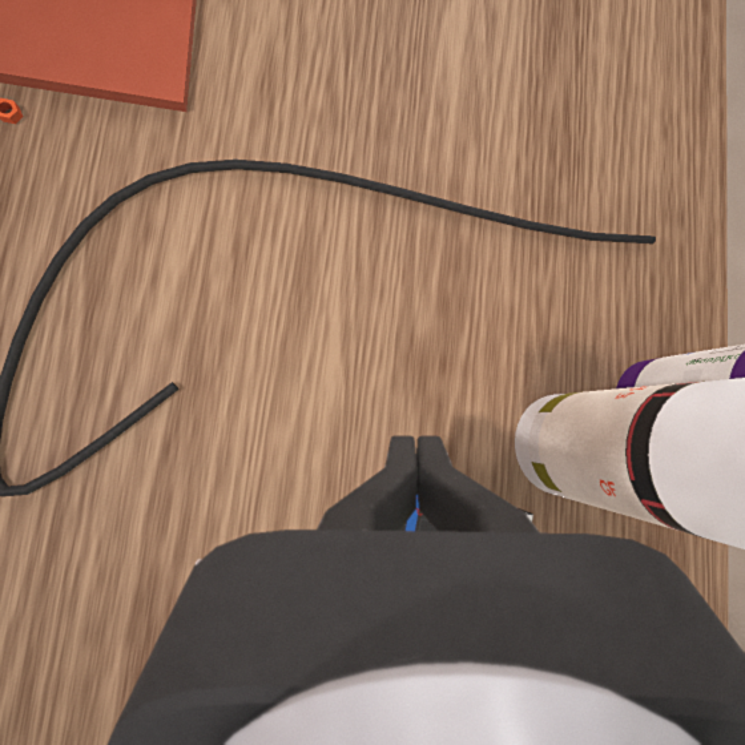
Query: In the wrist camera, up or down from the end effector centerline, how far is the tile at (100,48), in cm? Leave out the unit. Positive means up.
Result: 14.7
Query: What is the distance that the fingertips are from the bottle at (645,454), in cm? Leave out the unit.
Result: 9.1
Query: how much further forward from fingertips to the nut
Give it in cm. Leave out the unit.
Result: 12.5
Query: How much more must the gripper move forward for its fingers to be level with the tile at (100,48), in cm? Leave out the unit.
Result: 15.3
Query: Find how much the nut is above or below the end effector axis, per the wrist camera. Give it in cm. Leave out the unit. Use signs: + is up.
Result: 11.4
